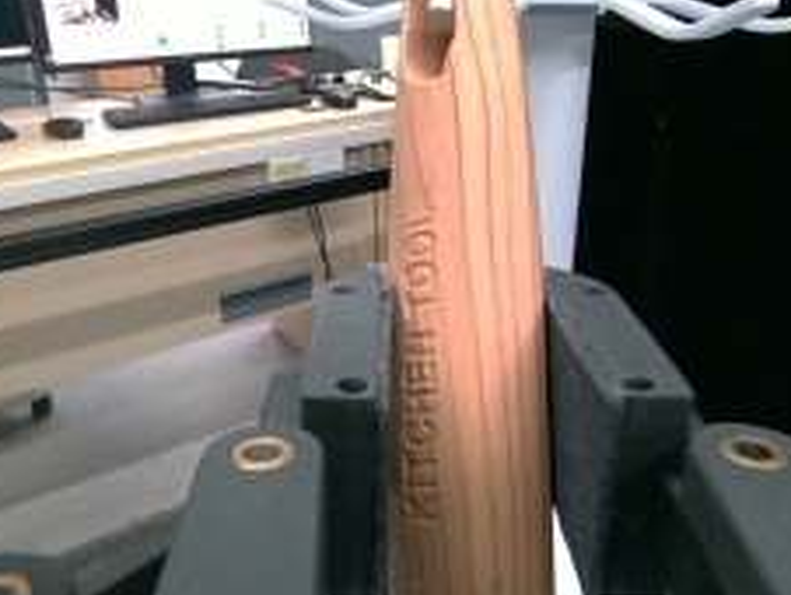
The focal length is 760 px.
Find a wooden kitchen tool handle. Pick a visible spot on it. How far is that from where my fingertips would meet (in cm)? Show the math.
Where the fingertips would meet: pixel (449, 304), depth ≈ 11.2 cm
Wooden kitchen tool handle: pixel (463, 306), depth ≈ 9.2 cm
Ahead = object depth - fingertip depth = 9.2 - 11.2 = -2.0 cm
Right of the fingertips ≈ 0.0 cm
Down from the fingertips ≈ 0.0 cm
Straight-line distance = √(ahead² + right² + down²) = √((-2.0)² + 0.0² + 0.0²) = 2.0 cm
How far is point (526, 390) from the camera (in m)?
0.091
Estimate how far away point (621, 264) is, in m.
1.493
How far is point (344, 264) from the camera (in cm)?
181.2
